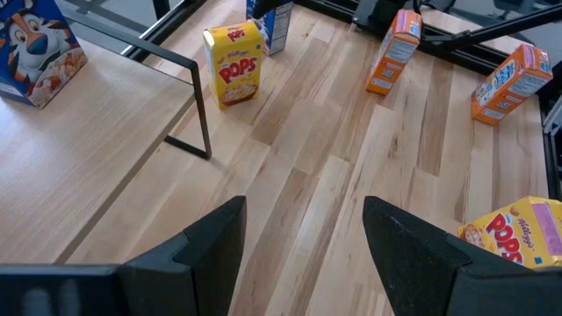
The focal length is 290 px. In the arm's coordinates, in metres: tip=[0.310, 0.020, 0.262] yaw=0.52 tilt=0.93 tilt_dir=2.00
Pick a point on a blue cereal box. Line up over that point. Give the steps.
Blue cereal box: at (44, 60)
Going straight down, the gripper lands at: (263, 300)
Gap right in the image ≈ -0.211 m
Gap up in the image ≈ 0.162 m
Image right, in the arm's axes = (cos(yaw), sin(yaw)) = (cos(0.52), sin(0.52)) = (0.868, 0.497)
Image up, in the arm's axes = (-sin(yaw), cos(yaw)) = (-0.497, 0.868)
Move = gap right · image right + gap up · image up = -0.211 · (0.868, 0.497) + 0.162 · (-0.497, 0.868) = (-0.264, 0.036) m
New position = tip + move = (0.310, 0.020) + (-0.264, 0.036) = (0.046, 0.056) m
Length of the move = √((-0.264)² + 0.036²) = 0.266 m
Lined up before moving (within 0.02 m)? 0.266 ≥ 0.02, so no
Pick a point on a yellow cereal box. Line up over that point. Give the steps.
Yellow cereal box: at (233, 40)
Going straight down, the gripper lands at: (263, 300)
Gap right in the image ≈ -0.061 m
Gap up in the image ≈ 0.293 m
Image right, in the arm's axes = (cos(yaw), sin(yaw)) = (cos(0.52), sin(0.52)) = (0.868, 0.497)
Image up, in the arm's axes = (-sin(yaw), cos(yaw)) = (-0.497, 0.868)
Move = gap right · image right + gap up · image up = -0.061 · (0.868, 0.497) + 0.293 · (-0.497, 0.868) = (-0.199, 0.224) m
New position = tip + move = (0.310, 0.020) + (-0.199, 0.224) = (0.111, 0.244) m
Length of the move = √((-0.199)² + 0.224²) = 0.300 m
Lined up before moving (within 0.02 m)? 0.300 ≥ 0.02, so no
